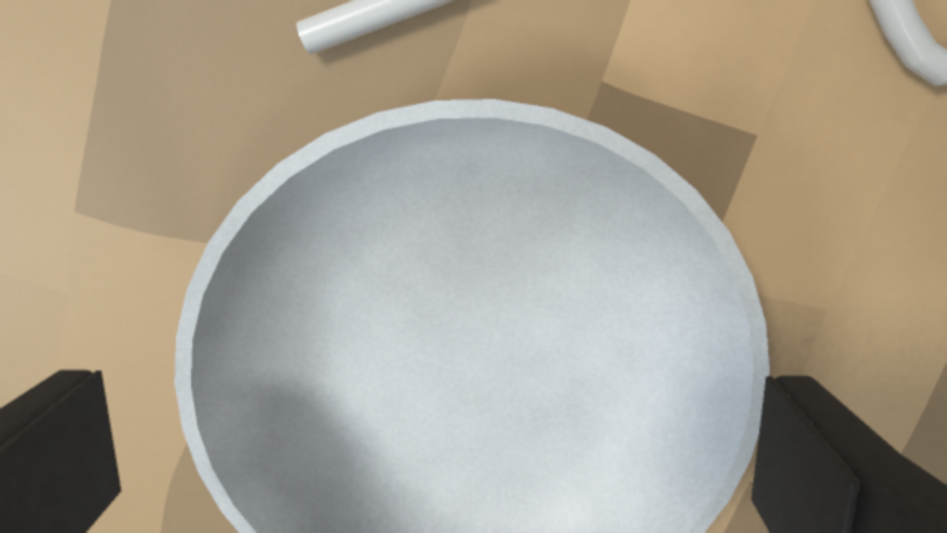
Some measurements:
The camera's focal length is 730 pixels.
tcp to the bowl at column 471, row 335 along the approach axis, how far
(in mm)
Estimated 47 millimetres.
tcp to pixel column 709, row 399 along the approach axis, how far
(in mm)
Estimated 37 millimetres.
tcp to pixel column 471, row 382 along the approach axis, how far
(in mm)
Estimated 47 millimetres.
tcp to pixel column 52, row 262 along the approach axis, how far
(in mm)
Estimated 47 millimetres.
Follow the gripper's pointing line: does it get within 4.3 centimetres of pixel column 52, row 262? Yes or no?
No
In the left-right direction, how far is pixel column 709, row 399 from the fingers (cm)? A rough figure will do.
Around 5 centimetres right.
